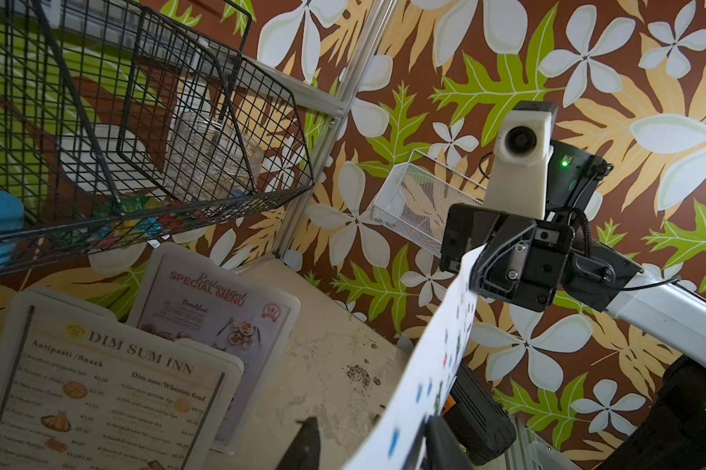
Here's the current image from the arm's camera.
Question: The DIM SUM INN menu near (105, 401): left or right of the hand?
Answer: left

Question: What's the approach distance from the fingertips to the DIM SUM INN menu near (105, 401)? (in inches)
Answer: 4.3

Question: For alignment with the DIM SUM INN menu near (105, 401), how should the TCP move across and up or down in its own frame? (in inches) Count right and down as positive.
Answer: (-8.8, 4.7)

